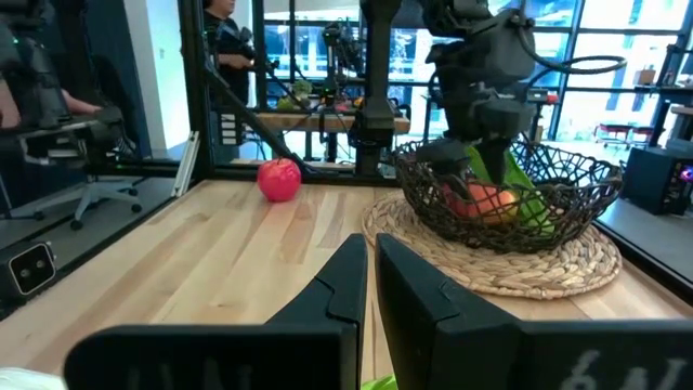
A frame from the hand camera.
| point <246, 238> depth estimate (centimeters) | 50.9 |
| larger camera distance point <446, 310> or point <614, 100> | point <614, 100> |
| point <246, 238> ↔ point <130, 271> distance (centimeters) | 14.8 |
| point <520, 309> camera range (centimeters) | 38.0 |
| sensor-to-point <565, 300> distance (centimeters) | 40.4 |
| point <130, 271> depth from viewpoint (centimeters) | 41.5 |
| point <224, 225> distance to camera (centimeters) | 54.5 |
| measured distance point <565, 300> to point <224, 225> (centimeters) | 46.5 |
